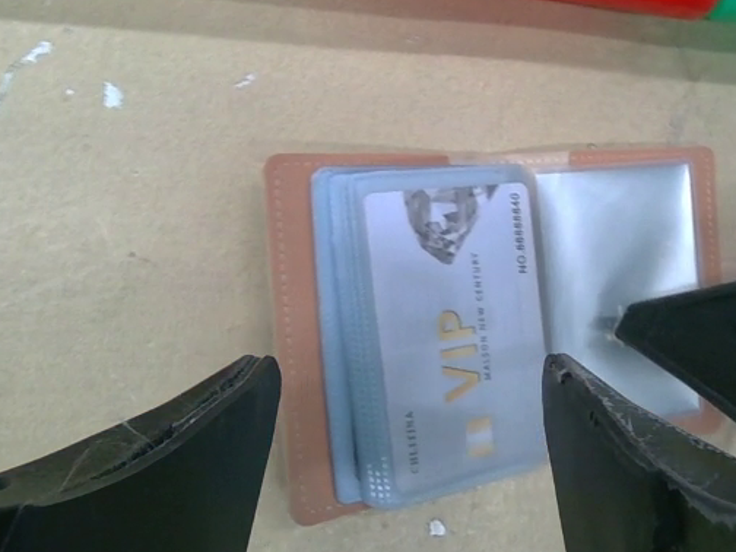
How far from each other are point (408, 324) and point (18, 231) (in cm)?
11.0

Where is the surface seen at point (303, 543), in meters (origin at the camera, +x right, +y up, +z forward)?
(-0.019, -0.082, 0.197)

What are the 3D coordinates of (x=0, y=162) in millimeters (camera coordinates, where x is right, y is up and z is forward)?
(-99, 31, 182)

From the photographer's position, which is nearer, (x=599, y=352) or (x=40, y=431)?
(x=40, y=431)

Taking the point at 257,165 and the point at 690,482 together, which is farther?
the point at 257,165

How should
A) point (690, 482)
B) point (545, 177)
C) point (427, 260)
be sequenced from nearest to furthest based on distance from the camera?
point (690, 482) < point (427, 260) < point (545, 177)

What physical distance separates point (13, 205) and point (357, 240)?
9.4 centimetres

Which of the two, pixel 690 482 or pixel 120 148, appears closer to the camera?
pixel 690 482

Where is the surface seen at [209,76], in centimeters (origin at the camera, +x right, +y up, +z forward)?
(-4.6, 5.9, 19.0)

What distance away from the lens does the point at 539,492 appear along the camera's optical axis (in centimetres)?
21.0

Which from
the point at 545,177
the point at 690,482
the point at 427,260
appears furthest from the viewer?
the point at 545,177

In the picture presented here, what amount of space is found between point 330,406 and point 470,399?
0.135ft

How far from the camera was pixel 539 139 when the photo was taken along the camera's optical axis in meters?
0.208

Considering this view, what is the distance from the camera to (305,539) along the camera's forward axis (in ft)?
0.646

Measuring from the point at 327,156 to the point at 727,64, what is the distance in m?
0.156

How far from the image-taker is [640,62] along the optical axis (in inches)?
8.46

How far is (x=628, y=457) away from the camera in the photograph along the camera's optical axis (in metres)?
0.082

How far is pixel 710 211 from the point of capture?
220 mm

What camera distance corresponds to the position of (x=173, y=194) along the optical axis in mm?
189

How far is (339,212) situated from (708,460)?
0.401ft

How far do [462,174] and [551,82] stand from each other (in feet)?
0.181

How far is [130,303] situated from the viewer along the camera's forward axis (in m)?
0.188

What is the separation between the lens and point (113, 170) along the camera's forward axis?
18.6 cm
